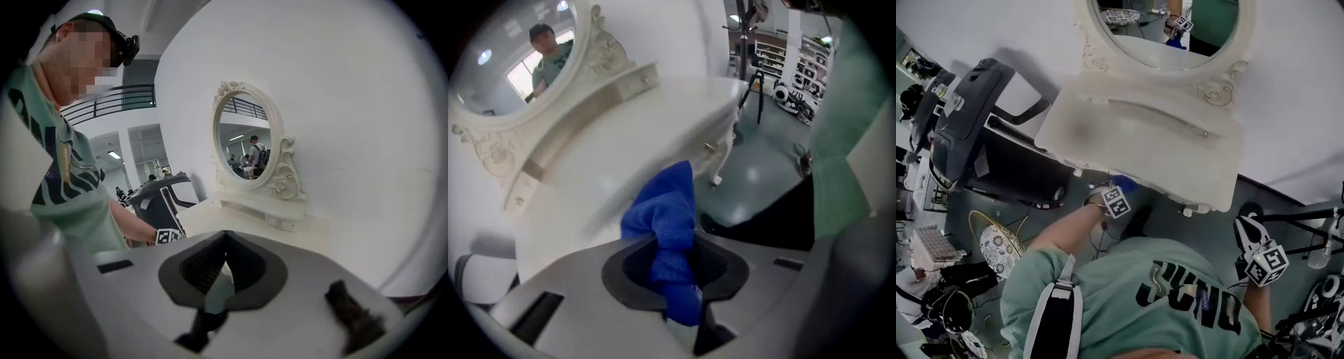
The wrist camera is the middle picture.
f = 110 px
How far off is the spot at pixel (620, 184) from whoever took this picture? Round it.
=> I'd say 12 centimeters.
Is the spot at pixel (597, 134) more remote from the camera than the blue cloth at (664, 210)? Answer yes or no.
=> yes
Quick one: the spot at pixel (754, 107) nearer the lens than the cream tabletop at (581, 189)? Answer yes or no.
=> no
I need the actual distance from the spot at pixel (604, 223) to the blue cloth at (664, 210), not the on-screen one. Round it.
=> ~10 centimeters
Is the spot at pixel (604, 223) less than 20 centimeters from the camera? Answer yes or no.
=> yes
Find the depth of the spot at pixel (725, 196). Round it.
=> Roughly 83 centimeters.
